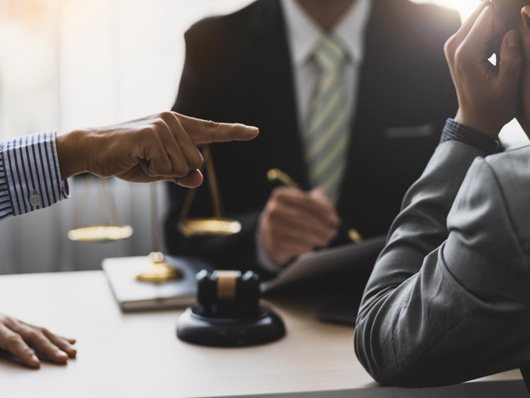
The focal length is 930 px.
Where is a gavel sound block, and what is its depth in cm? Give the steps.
Pixel: (228, 312)
Edges: (187, 309), (279, 317)
Size in pixels = sqrt((279 - 187)**2 + (317 - 309)**2) = 92 px
Actual size ~ 11.2 cm
Depth = focal length * actual size / size in pixels = 930 * 11.2 / 92 = 113.2 cm
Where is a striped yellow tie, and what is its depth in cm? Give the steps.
Pixel: (328, 120)
Edges: (330, 38), (331, 199)
Size in pixels = sqrt((331 - 330)**2 + (199 - 38)**2) = 161 px
Actual size ~ 30.1 cm
Depth = focal length * actual size / size in pixels = 930 * 30.1 / 161 = 173.9 cm
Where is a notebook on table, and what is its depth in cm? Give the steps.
Pixel: (152, 291)
Edges: (108, 282), (212, 269)
Size in pixels = sqrt((212 - 108)**2 + (282 - 269)**2) = 105 px
Actual size ~ 14.3 cm
Depth = focal length * actual size / size in pixels = 930 * 14.3 / 105 = 126.7 cm
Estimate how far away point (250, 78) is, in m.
1.765
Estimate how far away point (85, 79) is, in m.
2.366
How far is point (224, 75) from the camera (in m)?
1.768
